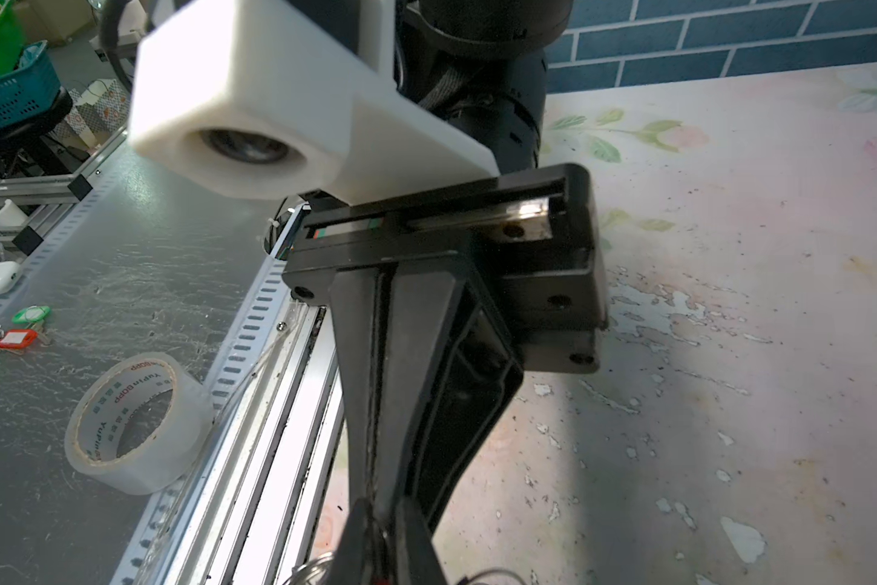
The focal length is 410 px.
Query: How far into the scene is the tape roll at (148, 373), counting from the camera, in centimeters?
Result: 35.0 cm.
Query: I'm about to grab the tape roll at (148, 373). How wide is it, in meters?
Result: 0.102 m.
